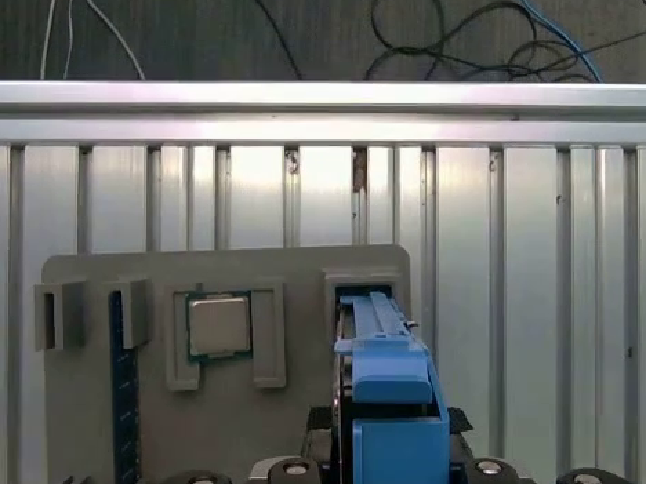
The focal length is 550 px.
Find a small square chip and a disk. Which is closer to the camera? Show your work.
Small square chip: at (220, 324), depth: about 29.9 cm
Disk: at (394, 436), depth: about 12.0 cm
Comparison: 12.0 < 29.9
Answer: disk
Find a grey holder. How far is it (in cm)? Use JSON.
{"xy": [304, 279], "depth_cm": 30.8}
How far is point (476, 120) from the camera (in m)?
0.323
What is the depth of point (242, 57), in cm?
116.4
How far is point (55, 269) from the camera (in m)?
0.307
